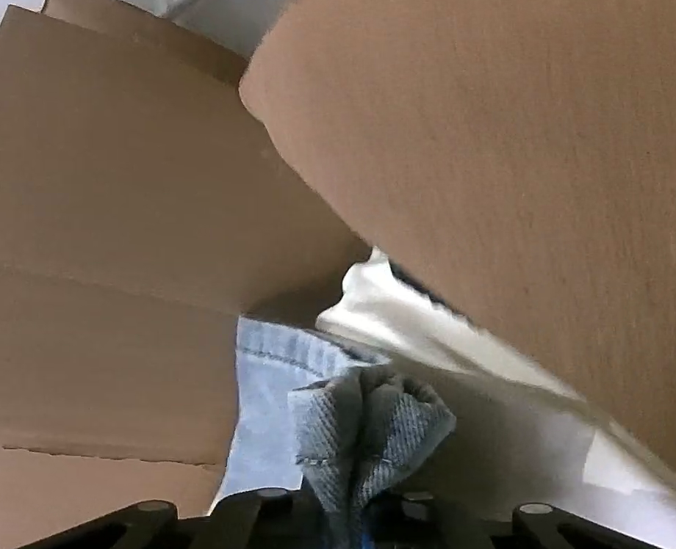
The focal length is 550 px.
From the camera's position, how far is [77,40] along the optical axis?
0.625 feet

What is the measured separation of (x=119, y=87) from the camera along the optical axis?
208mm

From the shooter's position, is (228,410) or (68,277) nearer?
(68,277)

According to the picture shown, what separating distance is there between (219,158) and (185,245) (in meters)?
0.047

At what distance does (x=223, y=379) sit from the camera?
12.27 inches

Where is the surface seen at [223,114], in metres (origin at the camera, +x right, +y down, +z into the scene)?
(-0.051, -0.072, 0.232)

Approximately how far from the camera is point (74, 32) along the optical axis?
0.189 metres

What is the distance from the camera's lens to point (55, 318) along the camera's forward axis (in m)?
0.252

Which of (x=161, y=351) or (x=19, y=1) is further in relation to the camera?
(x=161, y=351)

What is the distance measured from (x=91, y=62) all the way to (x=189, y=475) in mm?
267

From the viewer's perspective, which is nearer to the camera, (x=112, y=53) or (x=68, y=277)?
(x=112, y=53)

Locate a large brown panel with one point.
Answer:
(609, 134)

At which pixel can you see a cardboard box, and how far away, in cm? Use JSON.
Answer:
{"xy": [87, 252], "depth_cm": 24.3}

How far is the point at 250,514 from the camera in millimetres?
84

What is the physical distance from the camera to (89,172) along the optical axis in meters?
0.222

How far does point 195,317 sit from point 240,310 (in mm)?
25

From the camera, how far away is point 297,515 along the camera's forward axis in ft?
0.309

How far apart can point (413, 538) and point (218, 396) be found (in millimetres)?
241

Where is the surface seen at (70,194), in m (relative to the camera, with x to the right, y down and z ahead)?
(-0.121, -0.039, 0.224)
